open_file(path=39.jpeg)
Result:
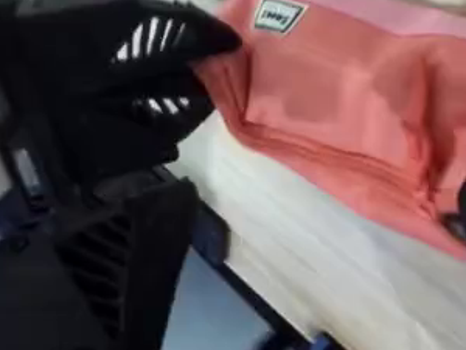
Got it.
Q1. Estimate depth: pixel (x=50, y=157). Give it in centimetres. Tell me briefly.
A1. The camera sees pixel (x=50, y=157) at a depth of 28.2 cm.

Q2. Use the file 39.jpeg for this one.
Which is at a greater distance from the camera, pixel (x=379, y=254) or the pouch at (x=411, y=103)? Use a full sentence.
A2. Between pixel (x=379, y=254) and the pouch at (x=411, y=103), the object deeper in the scene is pixel (x=379, y=254).

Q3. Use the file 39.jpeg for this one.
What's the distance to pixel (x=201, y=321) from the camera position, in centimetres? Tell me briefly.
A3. Looking through the camera, pixel (x=201, y=321) is about 241.9 cm away.

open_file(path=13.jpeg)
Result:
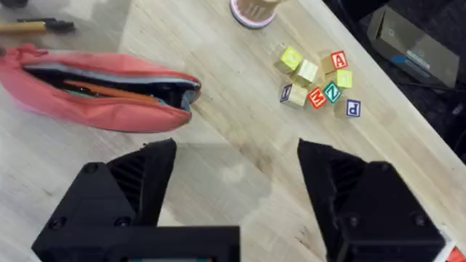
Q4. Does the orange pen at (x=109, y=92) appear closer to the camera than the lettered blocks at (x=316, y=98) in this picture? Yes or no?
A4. yes

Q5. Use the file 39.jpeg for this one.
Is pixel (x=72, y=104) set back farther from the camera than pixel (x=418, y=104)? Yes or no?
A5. yes

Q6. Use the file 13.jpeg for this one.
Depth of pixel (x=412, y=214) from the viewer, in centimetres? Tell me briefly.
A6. Looking through the camera, pixel (x=412, y=214) is about 11.2 cm away.

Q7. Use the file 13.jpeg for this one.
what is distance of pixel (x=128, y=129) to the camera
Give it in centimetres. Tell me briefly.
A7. The camera depth at pixel (x=128, y=129) is 34.3 cm.

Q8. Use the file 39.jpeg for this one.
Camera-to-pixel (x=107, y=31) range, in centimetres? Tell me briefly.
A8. Pixel (x=107, y=31) lies at roughly 27.1 cm from the camera.

